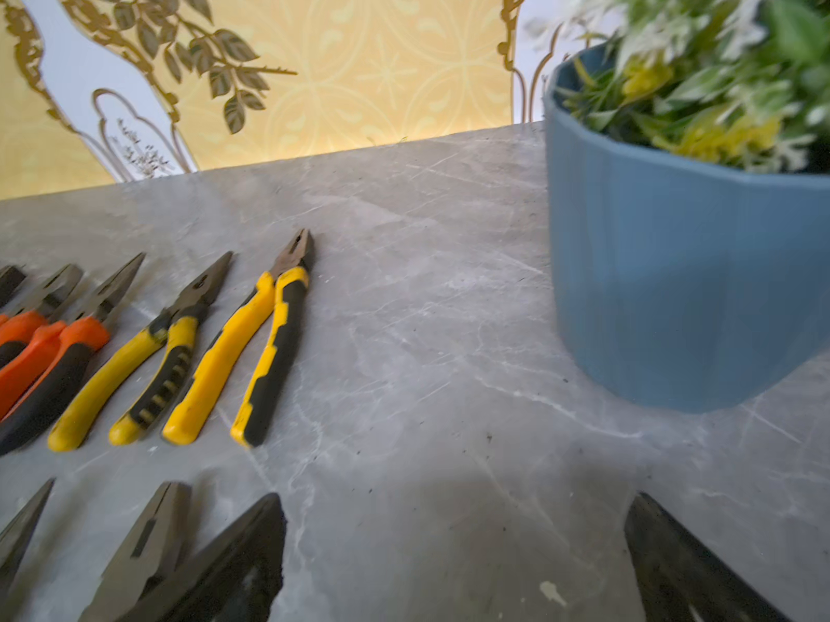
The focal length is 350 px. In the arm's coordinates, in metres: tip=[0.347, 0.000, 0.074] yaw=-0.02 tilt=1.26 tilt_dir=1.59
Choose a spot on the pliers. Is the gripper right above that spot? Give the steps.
Pliers: at (172, 327)
Where the gripper would land: (468, 573)
Error right in the image ~ -0.199 m
Error up in the image ~ 0.131 m
Image right, in the arm's axes = (cos(yaw), sin(yaw)) = (cos(-0.02), sin(-0.02)) = (1.000, -0.020)
Image up, in the arm's axes = (-sin(yaw), cos(yaw)) = (0.020, 1.000)
Move = error right * image right + error up * image up = -0.199 * (1.000, -0.020) + 0.131 * (0.020, 1.000) = (-0.196, 0.135) m
Target = tip + move = (0.347, 0.000) + (-0.196, 0.135) = (0.151, 0.135) m
Distance to move = sqrt((-0.196)**2 + 0.135**2) = 0.238 m
Lined up (within 0.02 m)? 0.238 >= 0.02, so no
